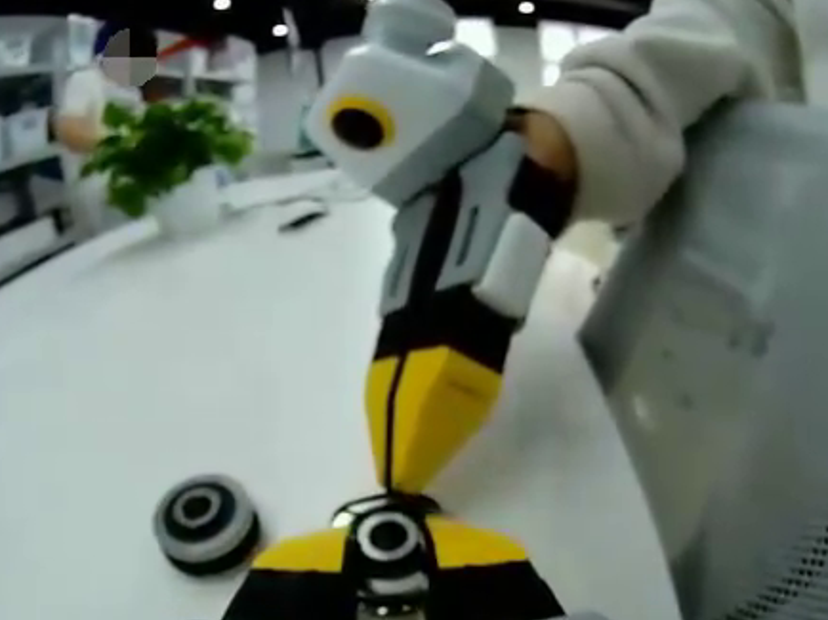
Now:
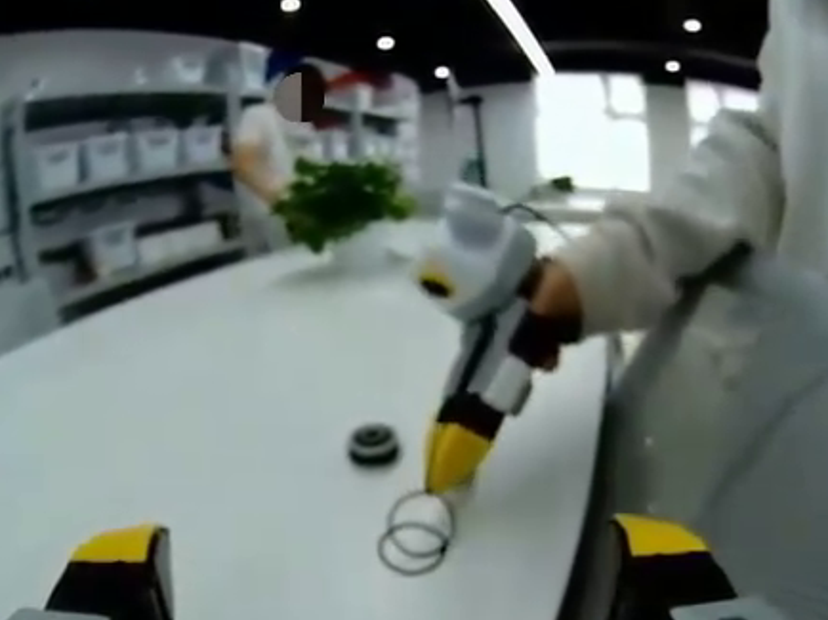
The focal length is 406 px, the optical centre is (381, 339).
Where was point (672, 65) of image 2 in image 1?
[526, 7]
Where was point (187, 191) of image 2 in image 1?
[20, 189]
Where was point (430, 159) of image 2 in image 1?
[267, 122]
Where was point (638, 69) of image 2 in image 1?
[488, 13]
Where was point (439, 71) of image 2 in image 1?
[278, 29]
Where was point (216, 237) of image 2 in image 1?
[51, 234]
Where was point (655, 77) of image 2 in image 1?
[507, 19]
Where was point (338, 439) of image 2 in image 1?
[150, 513]
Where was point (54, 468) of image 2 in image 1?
out of view
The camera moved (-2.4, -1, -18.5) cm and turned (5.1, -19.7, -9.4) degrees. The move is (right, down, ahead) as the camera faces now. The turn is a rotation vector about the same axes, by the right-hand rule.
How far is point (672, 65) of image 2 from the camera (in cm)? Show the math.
In image 1: (526, 7)
Lens distortion: too large to triangulate
Depth by eye ≈ 306.3 cm
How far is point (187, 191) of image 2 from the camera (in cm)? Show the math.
In image 1: (20, 189)
Lens distortion: too large to triangulate
Depth by eye ≈ 268.4 cm
